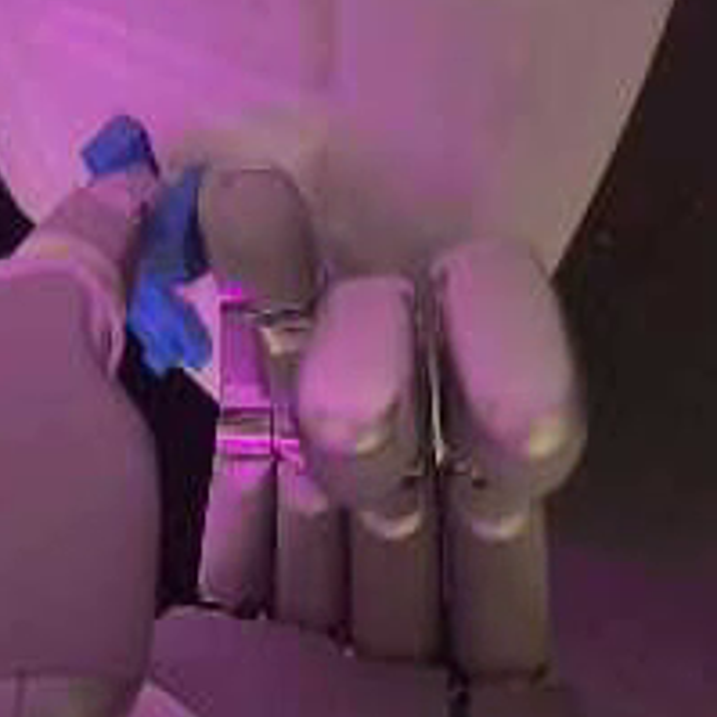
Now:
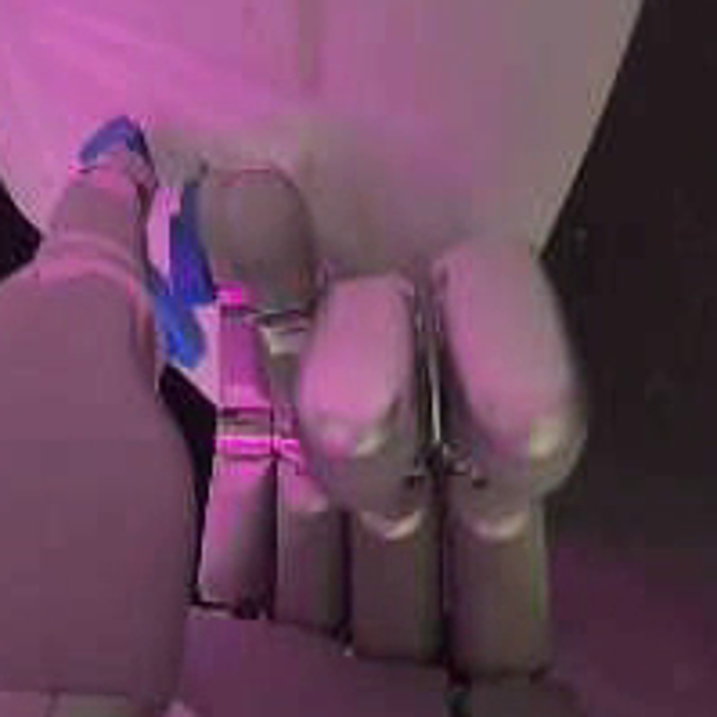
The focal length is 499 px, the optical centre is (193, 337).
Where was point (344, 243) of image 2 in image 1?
[347, 242]
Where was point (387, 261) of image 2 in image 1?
[389, 260]
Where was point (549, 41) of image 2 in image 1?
[570, 36]
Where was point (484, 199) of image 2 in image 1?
[501, 199]
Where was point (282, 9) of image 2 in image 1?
[292, 3]
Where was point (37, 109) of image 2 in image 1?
[38, 110]
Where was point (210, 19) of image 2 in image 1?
[216, 15]
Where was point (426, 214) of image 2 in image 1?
[441, 214]
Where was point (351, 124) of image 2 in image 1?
[362, 122]
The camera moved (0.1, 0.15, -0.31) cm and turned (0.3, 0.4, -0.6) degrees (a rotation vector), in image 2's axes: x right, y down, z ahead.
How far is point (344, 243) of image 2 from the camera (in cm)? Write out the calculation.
Match in image 1: (347, 242)
Lens distortion: too large to triangulate
Depth: about 11.6 cm
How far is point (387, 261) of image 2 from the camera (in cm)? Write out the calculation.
Match in image 1: (389, 260)
Lens distortion: too large to triangulate
Depth: about 10.9 cm
